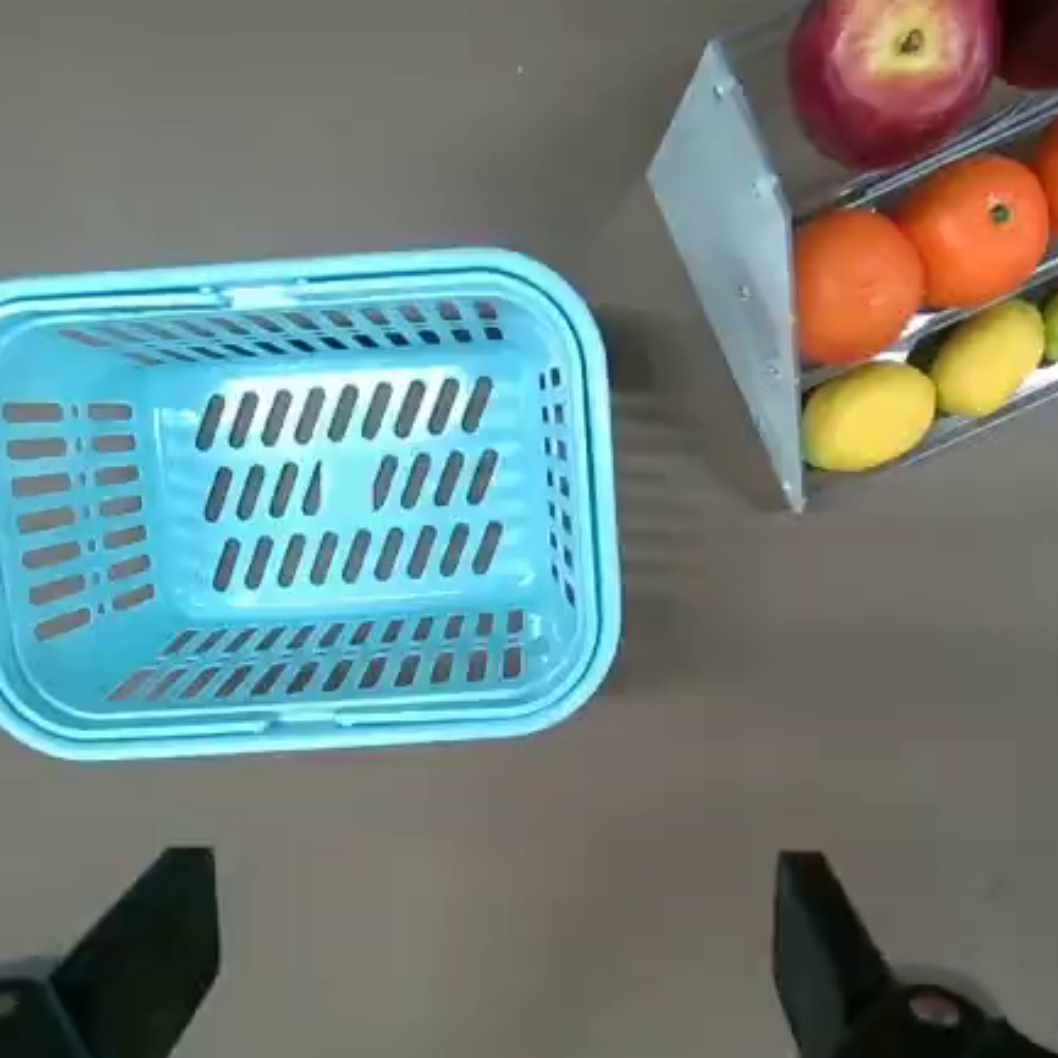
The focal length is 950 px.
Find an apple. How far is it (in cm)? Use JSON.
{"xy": [893, 54], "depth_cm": 35.1}
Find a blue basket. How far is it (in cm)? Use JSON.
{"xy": [267, 507], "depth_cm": 62.6}
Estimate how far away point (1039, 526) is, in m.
0.636
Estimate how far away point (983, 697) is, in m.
0.654
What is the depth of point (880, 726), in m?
0.656
